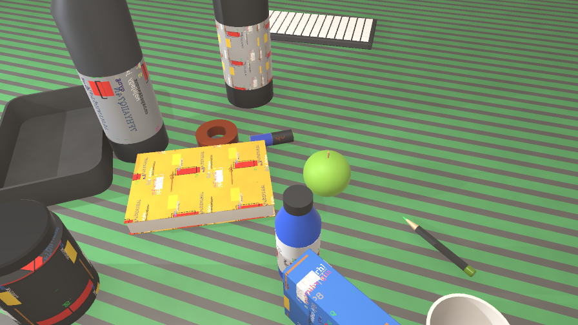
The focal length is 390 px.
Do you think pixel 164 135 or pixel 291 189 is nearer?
pixel 291 189

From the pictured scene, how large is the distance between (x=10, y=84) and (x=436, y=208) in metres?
0.834

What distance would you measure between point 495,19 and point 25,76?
1077 mm

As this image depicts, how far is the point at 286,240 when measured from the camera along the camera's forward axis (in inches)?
15.64

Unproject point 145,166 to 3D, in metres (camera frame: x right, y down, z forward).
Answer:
(-0.210, 0.005, 0.569)

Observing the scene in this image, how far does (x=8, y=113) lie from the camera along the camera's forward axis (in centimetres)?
64.5

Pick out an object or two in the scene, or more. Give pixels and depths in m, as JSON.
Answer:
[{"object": "keyboard", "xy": [322, 29], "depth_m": 0.895}, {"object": "book", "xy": [199, 187], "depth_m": 0.535}, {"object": "bottle", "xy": [297, 226], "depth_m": 0.386}]

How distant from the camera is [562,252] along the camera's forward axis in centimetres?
48.1

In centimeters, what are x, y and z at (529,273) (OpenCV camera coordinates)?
(28.6, 13.2, 46.1)

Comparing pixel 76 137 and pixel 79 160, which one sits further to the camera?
pixel 76 137

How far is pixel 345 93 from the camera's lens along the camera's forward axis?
0.738m

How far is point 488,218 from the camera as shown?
52.1 cm

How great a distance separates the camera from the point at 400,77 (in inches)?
30.44

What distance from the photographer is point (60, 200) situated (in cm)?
55.0

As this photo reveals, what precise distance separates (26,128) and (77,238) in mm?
291

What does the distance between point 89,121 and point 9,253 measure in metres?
0.387

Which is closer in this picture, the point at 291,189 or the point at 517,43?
the point at 291,189

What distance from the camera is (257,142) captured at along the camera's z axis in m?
0.602
